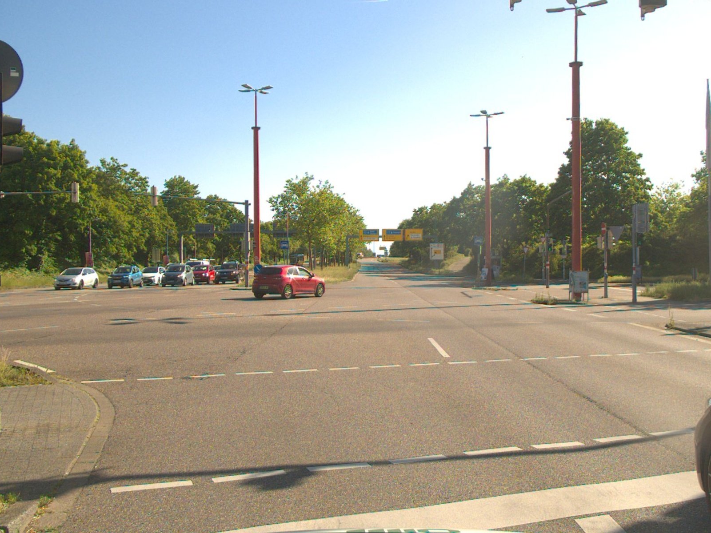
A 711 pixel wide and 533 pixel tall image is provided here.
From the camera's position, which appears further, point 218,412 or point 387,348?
point 387,348

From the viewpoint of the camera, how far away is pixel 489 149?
5497cm

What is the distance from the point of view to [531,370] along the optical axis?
10.8 meters

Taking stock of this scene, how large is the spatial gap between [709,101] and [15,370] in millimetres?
34525

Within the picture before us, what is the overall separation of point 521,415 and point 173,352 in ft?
23.1

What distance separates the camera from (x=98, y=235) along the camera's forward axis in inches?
2907

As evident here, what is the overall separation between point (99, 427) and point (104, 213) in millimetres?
73569

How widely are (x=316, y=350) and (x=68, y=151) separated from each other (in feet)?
194

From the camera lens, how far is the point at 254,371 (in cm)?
1065

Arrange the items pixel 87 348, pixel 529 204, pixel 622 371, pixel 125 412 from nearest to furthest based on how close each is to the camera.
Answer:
1. pixel 125 412
2. pixel 622 371
3. pixel 87 348
4. pixel 529 204

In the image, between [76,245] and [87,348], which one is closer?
[87,348]

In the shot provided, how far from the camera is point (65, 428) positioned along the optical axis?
22.8 ft

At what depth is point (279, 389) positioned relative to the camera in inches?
360

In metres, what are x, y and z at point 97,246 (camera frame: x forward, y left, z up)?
(74.36, 26.64, 1.98)

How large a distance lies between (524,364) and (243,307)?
619 inches

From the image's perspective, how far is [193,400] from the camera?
846 centimetres

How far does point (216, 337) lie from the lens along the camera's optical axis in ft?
50.0

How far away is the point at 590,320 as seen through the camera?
19914 mm

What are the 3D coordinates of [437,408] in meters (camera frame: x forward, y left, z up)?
(7.91, -0.91, -1.50)

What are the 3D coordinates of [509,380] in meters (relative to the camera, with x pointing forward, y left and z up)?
(9.86, -2.12, -1.50)

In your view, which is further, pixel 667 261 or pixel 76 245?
pixel 76 245

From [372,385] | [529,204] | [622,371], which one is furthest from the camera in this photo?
[529,204]

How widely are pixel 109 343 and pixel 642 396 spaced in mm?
9973
